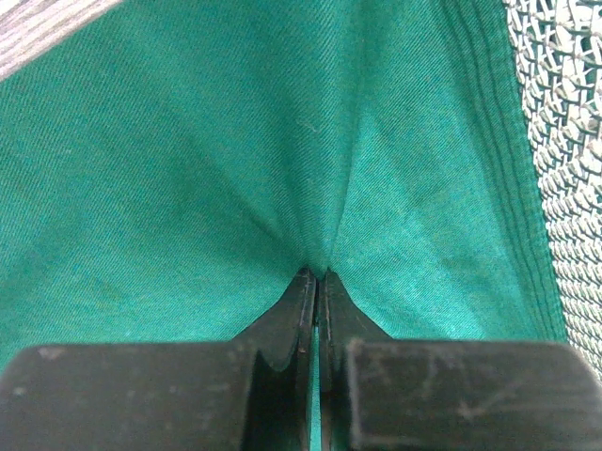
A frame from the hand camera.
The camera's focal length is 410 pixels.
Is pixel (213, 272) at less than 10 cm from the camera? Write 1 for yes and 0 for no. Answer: 0
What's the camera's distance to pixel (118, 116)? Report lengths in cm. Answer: 10.9
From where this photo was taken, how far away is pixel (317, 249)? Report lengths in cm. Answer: 13.7
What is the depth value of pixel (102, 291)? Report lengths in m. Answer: 0.139
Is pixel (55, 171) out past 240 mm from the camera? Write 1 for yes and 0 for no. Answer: 0
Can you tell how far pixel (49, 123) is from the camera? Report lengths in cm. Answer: 10.8
